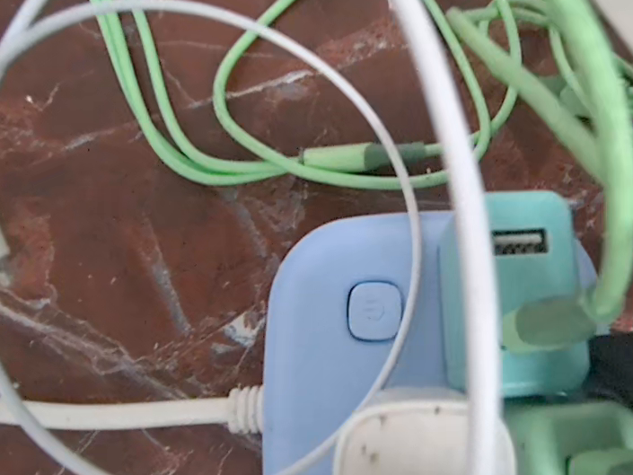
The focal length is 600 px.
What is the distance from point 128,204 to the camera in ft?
0.696

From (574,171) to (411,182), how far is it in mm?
64

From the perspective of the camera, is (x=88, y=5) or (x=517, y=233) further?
(x=88, y=5)

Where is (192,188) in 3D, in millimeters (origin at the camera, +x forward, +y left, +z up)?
(212, 39, 16)

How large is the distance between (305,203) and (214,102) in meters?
0.043

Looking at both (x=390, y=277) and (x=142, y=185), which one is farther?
(x=142, y=185)

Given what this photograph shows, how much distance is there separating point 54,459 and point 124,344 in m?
0.034

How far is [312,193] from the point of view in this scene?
0.209 metres

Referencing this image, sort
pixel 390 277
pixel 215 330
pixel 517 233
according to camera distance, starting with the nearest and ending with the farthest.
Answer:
pixel 517 233
pixel 390 277
pixel 215 330

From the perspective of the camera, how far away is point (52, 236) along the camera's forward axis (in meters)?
0.212

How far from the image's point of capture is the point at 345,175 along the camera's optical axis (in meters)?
0.194

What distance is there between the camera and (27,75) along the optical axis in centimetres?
22.1

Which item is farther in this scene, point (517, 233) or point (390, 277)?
point (390, 277)

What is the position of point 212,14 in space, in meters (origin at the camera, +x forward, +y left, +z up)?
(0.220, 0.035, 0.075)

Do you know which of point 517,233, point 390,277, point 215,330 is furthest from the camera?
point 215,330

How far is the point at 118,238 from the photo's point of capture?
21.0 centimetres

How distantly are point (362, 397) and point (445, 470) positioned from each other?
0.087 meters

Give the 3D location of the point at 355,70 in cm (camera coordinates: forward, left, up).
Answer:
(21.5, -1.5, 5.7)

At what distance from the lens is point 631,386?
0.109m

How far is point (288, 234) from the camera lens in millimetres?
207

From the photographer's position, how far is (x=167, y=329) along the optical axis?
205mm

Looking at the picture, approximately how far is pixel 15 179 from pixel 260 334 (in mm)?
92

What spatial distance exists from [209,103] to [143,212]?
4.0 cm
